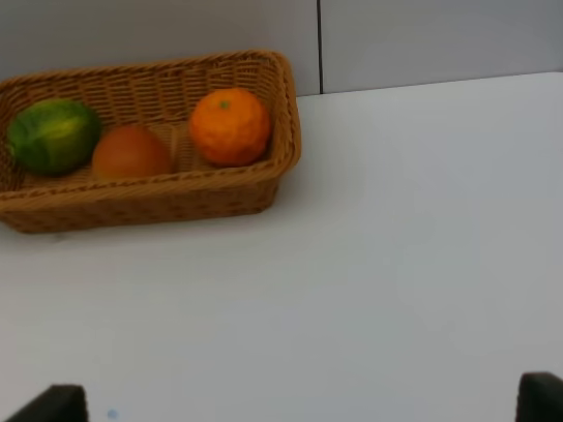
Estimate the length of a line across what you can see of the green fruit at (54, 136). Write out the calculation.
Actual span ≈ 7.1 cm
Edge pixels: (54, 98), (54, 175)
Apparent span = 175 - 98 = 77 px
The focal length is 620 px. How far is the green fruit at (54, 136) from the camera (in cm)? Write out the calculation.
Distance from the camera = focal length × actual span / apparent span = 620 × 7.1 / 77 = 57.2 cm
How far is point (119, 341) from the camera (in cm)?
48.3
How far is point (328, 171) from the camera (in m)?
0.613
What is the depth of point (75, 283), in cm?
53.0
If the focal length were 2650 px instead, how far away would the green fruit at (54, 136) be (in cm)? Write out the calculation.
Distance from the camera = focal length × actual span / apparent span = 2650 × 7.1 / 77 = 244.4 cm
